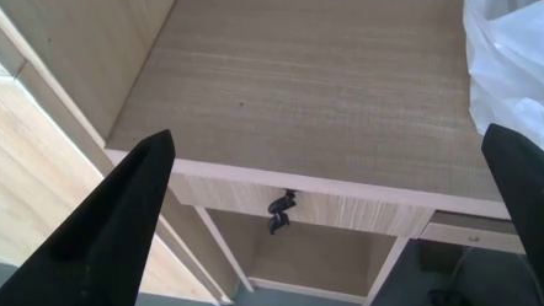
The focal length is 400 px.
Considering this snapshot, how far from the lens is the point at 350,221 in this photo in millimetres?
455

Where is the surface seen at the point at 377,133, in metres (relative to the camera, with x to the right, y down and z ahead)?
(0.097, -0.018, 0.366)

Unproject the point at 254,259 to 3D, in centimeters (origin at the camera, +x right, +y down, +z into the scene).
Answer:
(-3.9, 24.1, 89.6)

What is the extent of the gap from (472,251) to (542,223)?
3.330 ft

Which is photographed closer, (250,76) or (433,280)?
(250,76)

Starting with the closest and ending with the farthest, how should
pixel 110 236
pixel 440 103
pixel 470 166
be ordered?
pixel 110 236 → pixel 470 166 → pixel 440 103

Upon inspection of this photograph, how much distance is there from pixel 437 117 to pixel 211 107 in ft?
0.712

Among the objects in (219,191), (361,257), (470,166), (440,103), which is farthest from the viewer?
(361,257)

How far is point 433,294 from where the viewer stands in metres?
0.931

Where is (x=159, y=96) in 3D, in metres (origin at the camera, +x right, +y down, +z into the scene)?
(-0.112, -0.056, 0.408)

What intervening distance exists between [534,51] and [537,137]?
0.217ft

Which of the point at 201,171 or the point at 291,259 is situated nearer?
the point at 201,171

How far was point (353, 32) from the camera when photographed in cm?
43.8

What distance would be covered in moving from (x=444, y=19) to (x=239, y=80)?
0.240 m

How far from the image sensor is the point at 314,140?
14.45 inches

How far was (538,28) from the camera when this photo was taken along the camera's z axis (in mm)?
294

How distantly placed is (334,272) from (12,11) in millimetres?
766

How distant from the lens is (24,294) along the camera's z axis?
75 millimetres

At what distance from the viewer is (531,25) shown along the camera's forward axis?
0.973 ft

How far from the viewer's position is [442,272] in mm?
954

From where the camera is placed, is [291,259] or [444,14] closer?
[444,14]

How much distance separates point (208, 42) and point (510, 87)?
0.979 feet

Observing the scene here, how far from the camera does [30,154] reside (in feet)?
1.254
